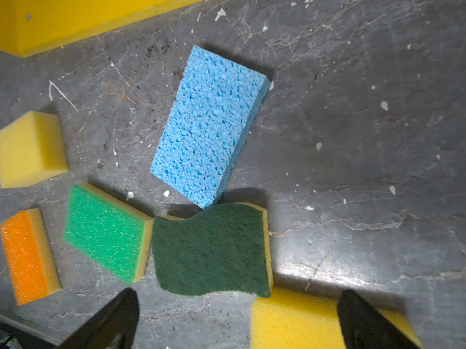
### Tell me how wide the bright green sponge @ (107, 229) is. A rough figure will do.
approximately 7 centimeters

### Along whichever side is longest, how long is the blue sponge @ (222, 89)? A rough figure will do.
approximately 12 centimeters

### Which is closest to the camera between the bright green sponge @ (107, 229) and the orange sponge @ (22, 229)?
the bright green sponge

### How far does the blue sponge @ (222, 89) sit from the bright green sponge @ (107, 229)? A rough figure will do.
approximately 18 centimeters

